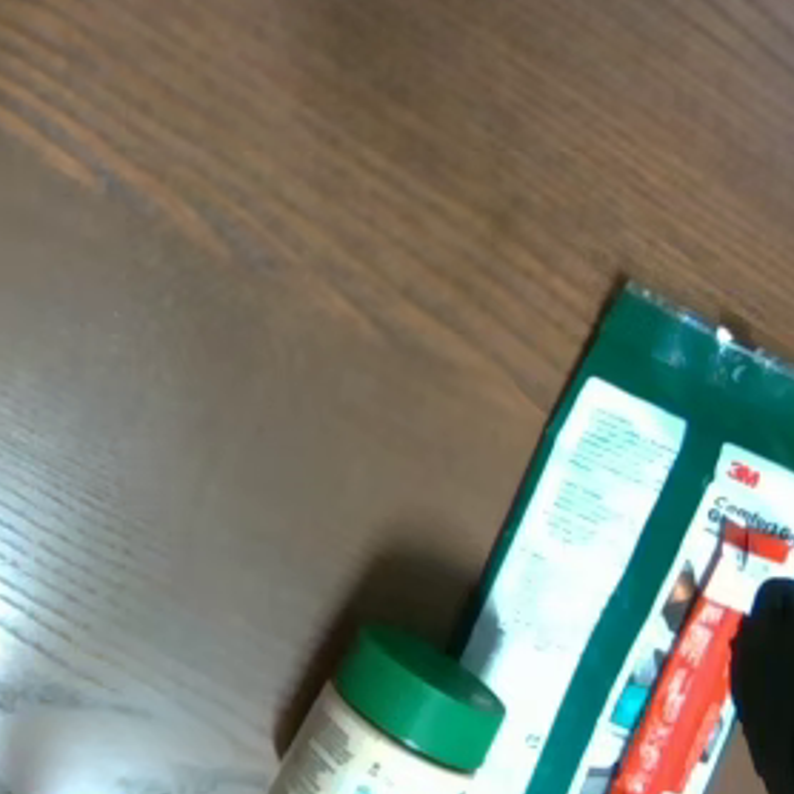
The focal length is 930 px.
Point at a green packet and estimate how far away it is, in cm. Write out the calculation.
Pixel: (704, 444)
Edges: (505, 526), (722, 629)
Apparent size = sqrt((722 - 505)^2 + (629 - 526)^2) = 240 px
Real size ≈ 10.9 cm
Depth = focal length * real size / apparent size = 930 * 10.9 / 240 = 42.2 cm
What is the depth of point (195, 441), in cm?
38.7
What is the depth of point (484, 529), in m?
0.406
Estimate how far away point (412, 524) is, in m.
0.401
